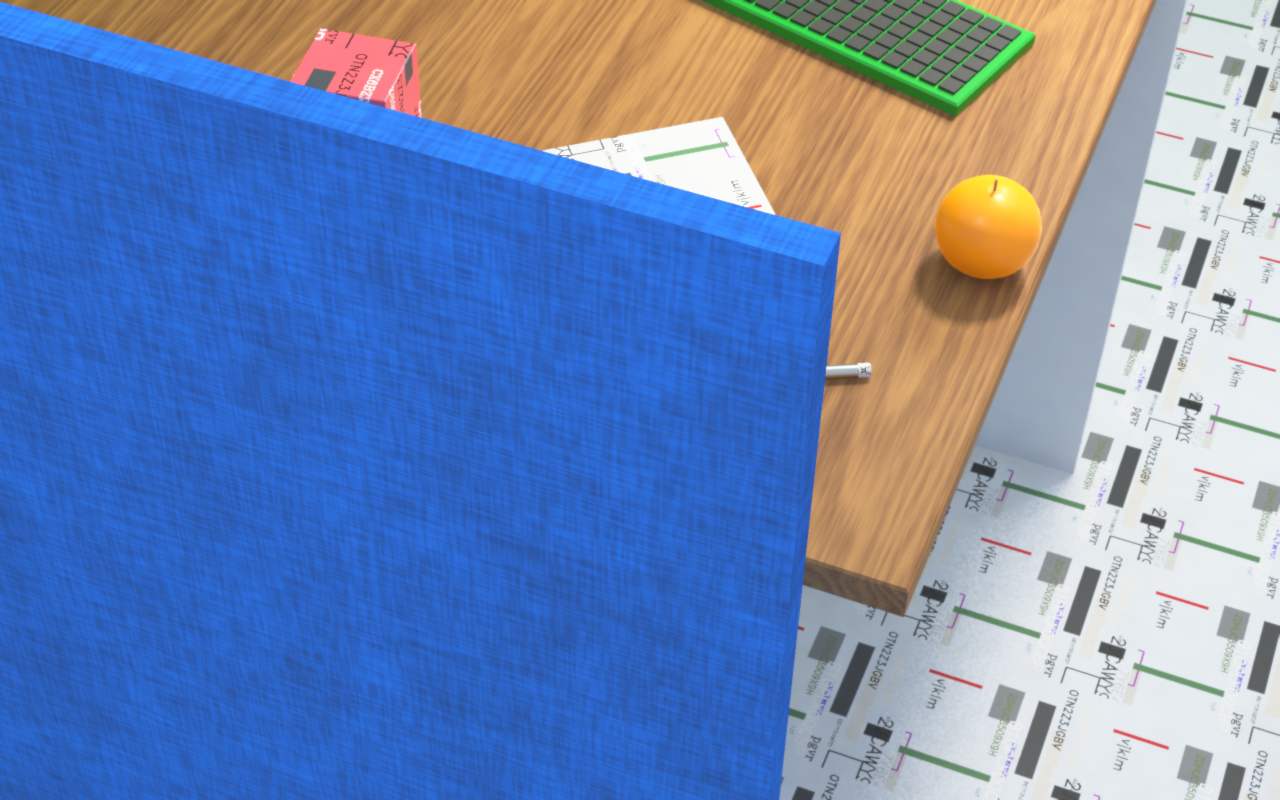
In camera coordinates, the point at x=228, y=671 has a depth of 1.2m.
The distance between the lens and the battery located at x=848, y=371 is 1.6m.
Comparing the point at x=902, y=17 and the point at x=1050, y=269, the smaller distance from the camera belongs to the point at x=902, y=17.
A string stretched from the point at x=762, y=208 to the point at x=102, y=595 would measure 0.7m.
